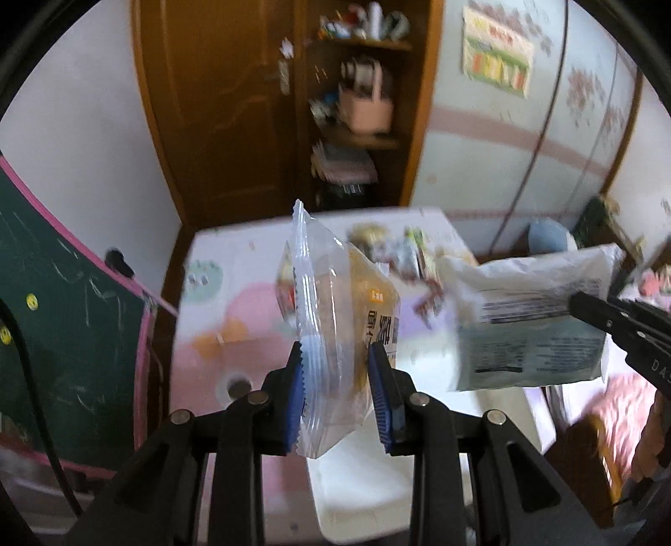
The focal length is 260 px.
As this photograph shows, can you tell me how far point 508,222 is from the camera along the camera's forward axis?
1332 mm

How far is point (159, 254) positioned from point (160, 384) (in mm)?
720

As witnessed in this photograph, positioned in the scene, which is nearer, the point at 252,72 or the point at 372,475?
the point at 372,475

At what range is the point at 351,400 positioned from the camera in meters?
0.117

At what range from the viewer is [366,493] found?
27.6 centimetres

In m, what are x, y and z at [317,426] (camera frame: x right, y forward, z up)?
(-0.008, 0.105, -0.064)

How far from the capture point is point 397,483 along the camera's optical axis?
28.4cm

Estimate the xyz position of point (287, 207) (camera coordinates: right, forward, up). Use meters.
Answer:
(-0.317, 1.712, 0.533)

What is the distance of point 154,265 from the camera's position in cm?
116.0

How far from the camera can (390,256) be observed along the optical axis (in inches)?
20.80

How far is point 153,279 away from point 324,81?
4.617ft

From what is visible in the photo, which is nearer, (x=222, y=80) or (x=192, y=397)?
(x=192, y=397)

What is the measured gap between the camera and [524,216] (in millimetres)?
1318

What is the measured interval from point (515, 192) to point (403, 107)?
2.860 ft

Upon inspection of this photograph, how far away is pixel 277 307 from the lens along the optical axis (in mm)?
479

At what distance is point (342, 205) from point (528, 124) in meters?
1.095

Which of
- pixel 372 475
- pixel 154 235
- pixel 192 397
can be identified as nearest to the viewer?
pixel 372 475
